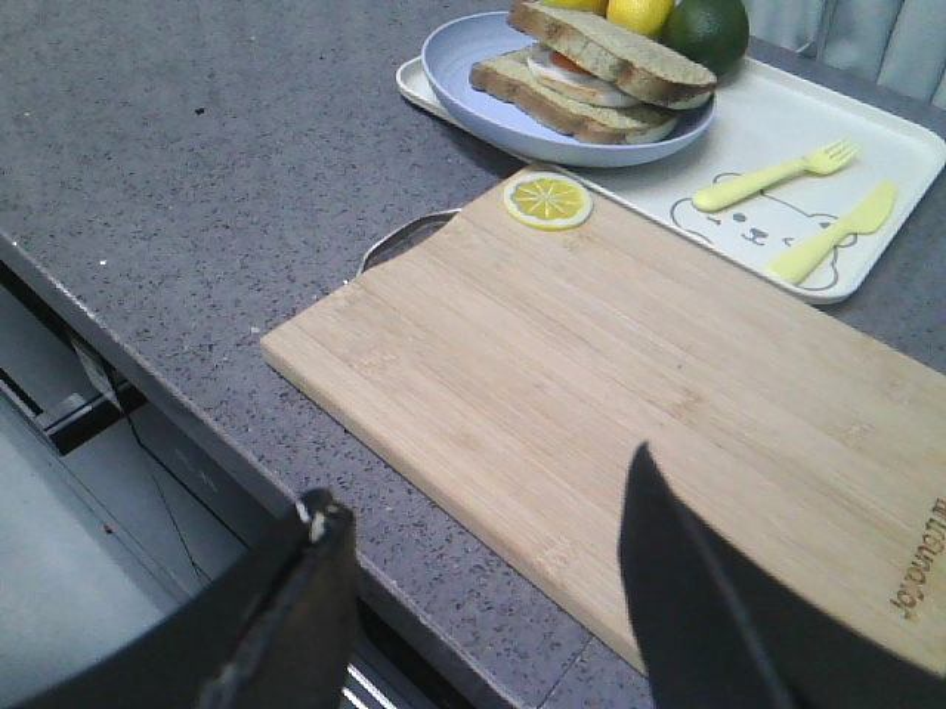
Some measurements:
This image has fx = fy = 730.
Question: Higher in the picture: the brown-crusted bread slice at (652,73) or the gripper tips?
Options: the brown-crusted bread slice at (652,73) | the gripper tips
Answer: the brown-crusted bread slice at (652,73)

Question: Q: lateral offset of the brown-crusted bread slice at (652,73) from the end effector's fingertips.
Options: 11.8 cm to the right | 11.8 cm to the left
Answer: 11.8 cm to the right

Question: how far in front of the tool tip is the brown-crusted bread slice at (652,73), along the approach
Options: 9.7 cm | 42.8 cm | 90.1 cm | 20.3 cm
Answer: 42.8 cm

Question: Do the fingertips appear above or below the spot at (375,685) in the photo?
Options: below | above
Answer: above

